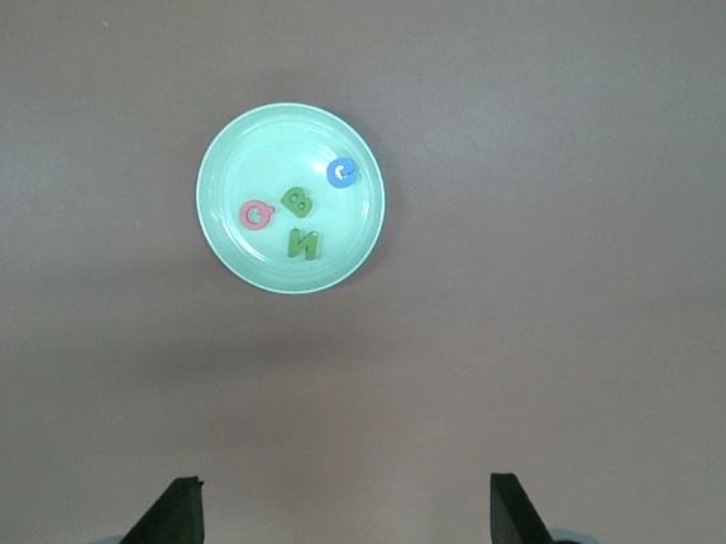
Question: Does the green plate at pixel column 290, row 189 surpass 4.1 inches in width? (yes/no)
Answer: Yes

Question: What's the camera's distance to the green plate at pixel column 290, row 189? A rough figure will do.
Answer: 21 inches.

